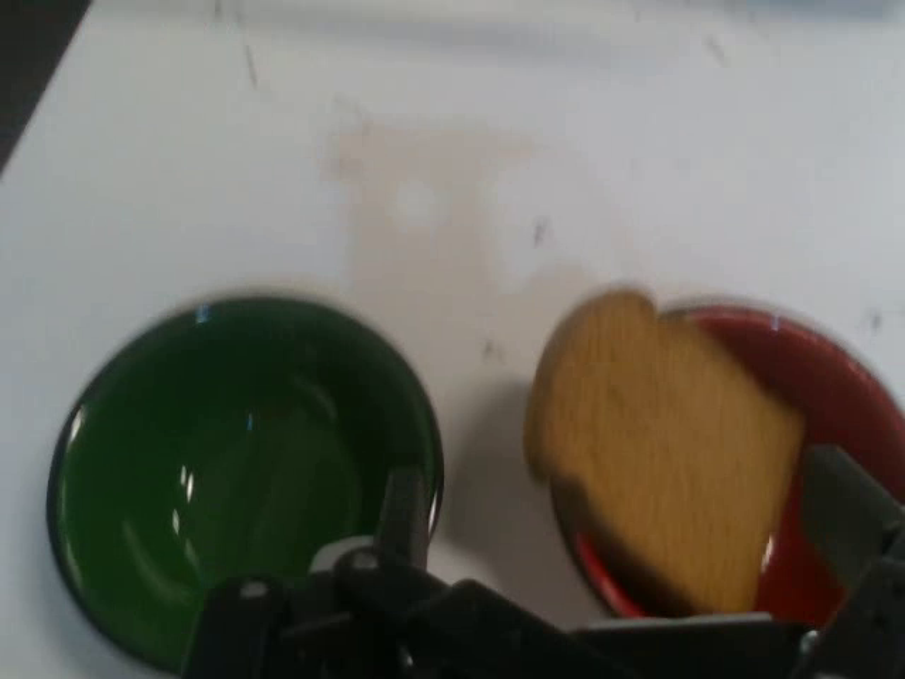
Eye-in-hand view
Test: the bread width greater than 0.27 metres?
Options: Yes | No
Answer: No
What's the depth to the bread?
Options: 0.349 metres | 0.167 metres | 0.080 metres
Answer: 0.349 metres
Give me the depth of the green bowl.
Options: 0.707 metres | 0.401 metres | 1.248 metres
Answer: 0.401 metres
